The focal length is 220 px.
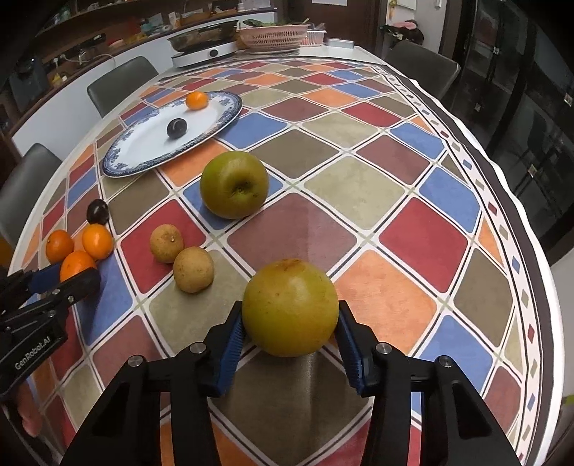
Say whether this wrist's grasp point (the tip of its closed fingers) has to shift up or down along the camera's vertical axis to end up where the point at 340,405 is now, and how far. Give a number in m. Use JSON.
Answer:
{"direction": "down", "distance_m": 0.052}

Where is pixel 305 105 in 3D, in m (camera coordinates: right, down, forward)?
(0.020, -0.196, 0.261)

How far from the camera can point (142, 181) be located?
0.642 feet

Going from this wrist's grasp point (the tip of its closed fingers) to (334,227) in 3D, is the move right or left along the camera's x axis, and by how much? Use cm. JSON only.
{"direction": "right", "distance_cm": 3.1}

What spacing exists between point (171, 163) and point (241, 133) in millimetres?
86

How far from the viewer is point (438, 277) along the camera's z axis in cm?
13.4

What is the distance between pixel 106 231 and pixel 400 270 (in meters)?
0.237

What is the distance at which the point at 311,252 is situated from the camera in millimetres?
146

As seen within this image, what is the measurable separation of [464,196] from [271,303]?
22.2 centimetres

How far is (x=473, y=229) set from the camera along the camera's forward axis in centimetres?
15.4

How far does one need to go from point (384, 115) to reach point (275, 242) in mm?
253

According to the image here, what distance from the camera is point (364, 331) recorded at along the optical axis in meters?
0.089

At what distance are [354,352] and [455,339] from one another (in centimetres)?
9.6

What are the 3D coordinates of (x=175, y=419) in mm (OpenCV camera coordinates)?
(-32, 48, 41)

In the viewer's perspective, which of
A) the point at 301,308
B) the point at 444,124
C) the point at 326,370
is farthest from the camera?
the point at 444,124

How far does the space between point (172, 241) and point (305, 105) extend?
25.2cm

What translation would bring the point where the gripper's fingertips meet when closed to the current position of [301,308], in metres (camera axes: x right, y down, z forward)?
(0.003, -0.012, -0.042)

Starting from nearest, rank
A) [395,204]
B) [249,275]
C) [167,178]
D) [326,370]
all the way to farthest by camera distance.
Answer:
[326,370] → [249,275] → [395,204] → [167,178]

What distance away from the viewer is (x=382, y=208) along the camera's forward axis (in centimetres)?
16.5

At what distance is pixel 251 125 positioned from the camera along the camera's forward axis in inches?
9.22

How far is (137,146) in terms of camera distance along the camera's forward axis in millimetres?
235

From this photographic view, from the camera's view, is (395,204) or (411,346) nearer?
(411,346)

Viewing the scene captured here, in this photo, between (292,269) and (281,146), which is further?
(281,146)

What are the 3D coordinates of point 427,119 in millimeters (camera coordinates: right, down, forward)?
(219, -203, 260)

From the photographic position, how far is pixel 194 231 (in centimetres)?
15.8

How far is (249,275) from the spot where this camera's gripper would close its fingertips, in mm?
35
